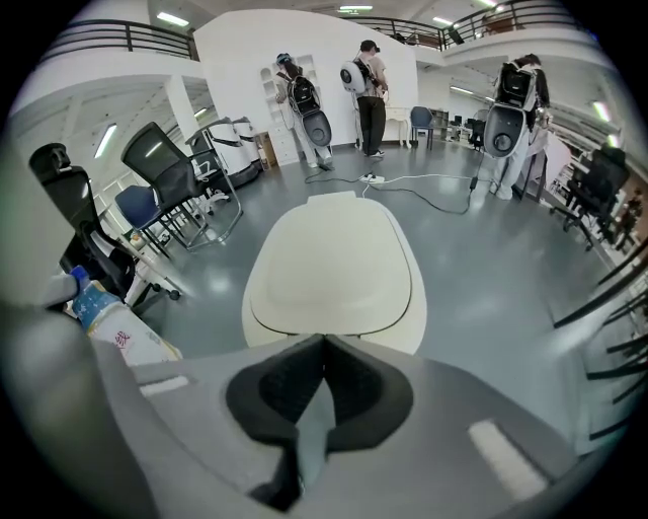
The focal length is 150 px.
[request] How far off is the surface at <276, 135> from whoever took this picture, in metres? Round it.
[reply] 2.15 m
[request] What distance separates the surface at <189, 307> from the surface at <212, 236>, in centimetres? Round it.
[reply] 74 cm
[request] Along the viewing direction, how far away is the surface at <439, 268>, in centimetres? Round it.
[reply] 60 cm
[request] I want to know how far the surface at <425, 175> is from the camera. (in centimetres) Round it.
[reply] 131 cm
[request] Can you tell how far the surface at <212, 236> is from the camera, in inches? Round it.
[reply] 48 in
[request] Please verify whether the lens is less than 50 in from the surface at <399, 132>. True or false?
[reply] False
